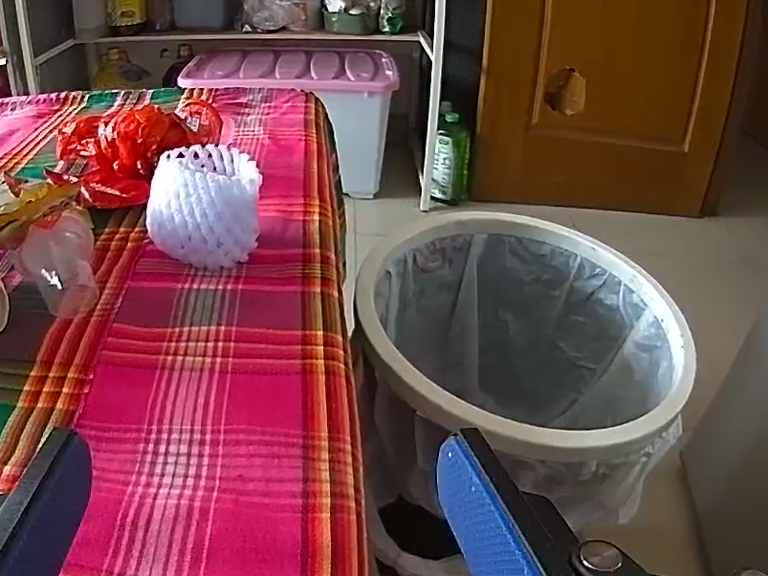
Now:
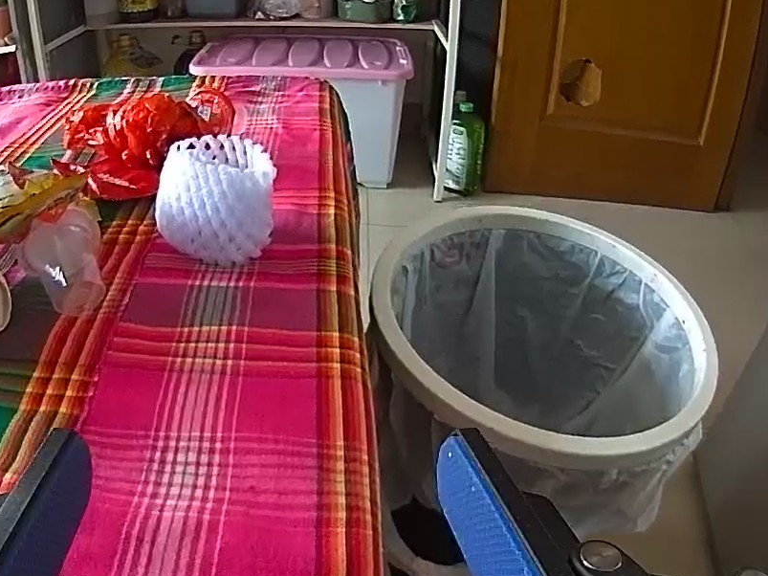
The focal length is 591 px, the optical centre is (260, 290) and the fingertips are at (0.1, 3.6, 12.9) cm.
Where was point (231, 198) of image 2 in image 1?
[219, 205]
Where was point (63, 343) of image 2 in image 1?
[59, 344]
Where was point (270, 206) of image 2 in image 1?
[257, 213]
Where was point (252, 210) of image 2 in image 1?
[239, 217]
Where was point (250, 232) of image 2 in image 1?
[237, 237]
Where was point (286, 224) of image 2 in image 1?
[272, 230]
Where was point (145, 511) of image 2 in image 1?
[139, 499]
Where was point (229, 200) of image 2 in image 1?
[217, 207]
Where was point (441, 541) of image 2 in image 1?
[434, 539]
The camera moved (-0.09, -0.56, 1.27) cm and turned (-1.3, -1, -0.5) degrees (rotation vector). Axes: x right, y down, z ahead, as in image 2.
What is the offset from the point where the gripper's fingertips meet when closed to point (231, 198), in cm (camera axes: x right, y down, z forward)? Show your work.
Same point in image 1: (219, 205)
Lens distortion: small
Corrected for the turn = (219, 205) rotated by (1.3, 1, 0.5) degrees = (230, 191)
Parallax in y = 191 − 198 = -7 px, too small to triangulate
Depth ≈ 29.7 cm
Right of the camera = (x − centre x) × depth ÷ focal length = (231 − 260) × 29.7 ÷ 591 = -1.5 cm
Down from the camera = (y − centre y) × depth ÷ focal length = (198 − 290) × 29.7 ÷ 591 = -4.6 cm
Offset = (right, down, depth) − fingertips = (-1.5, -4.6, 29.7) − (0.1, 3.6, 12.9) = (-1.6, -8.2, 16.8) cm
Would closing now pinch that exact spot? no
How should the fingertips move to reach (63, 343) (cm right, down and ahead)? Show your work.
Same point in image 1: (59, 344)
Lens distortion: small
Corrected for the turn = (59, 344) rotated by (1.3, 1, 0.5) degrees = (70, 329)
Parallax in y = 329 − 343 = -14 px
Pixels from centre = 329 − 290 = 39 px
Depth = (focal length × move down − pixels from centre × move ahead) ÷ parallax = (591 × (-0.56) − 39 × 1.27) ÷ (-14) = (-330.96 − 49.53) ÷ (-14) = -380.49 ÷ (-14) = 27.2 cm
Right of the camera ≈ -9.4 cm
Down from the camera ≈ 2.5 cm
Offset = (right, down, depth) − fingertips = (-9.4, 2.5, 27.2) − (0.1, 3.6, 12.9) = (-9.5, -1.1, 14.3) cm
Would closing now pinch that exact spot? no
